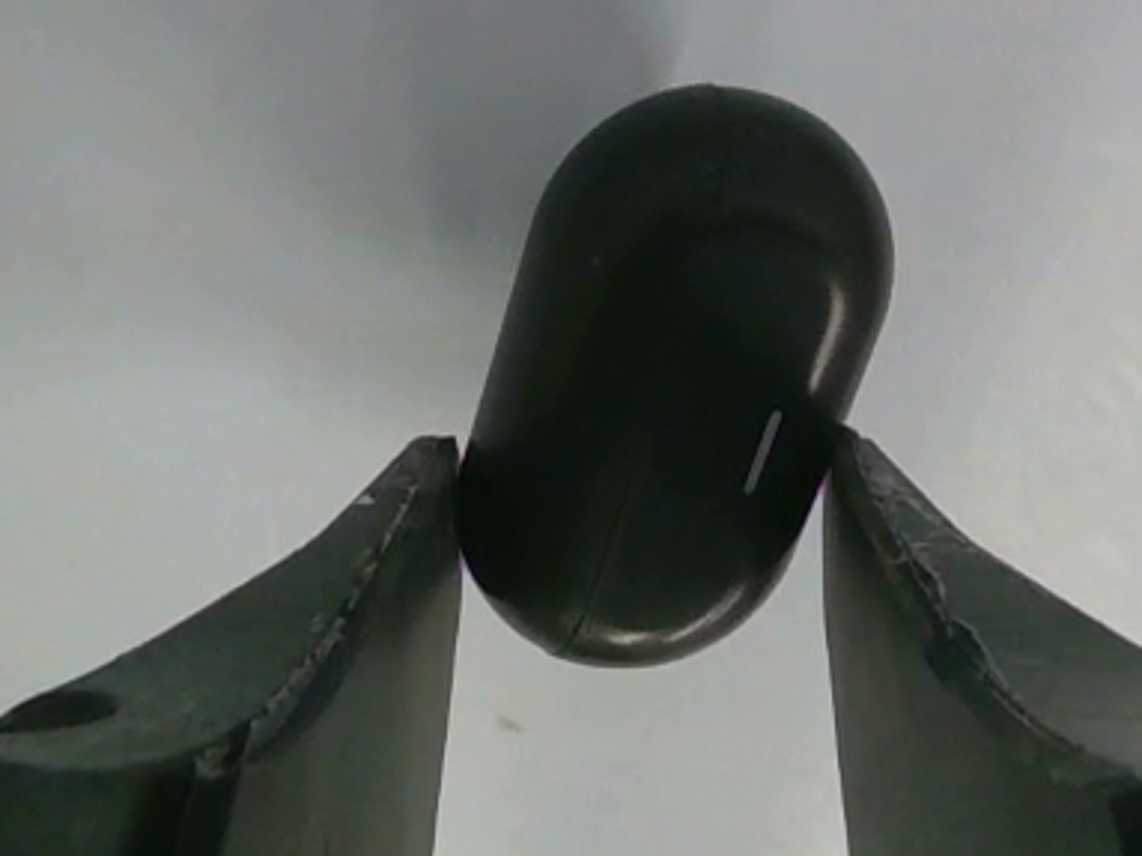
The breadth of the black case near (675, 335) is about 3.7 cm.
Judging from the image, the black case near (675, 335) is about 6.4 cm long.
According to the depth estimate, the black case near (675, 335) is 12.8 cm from the camera.
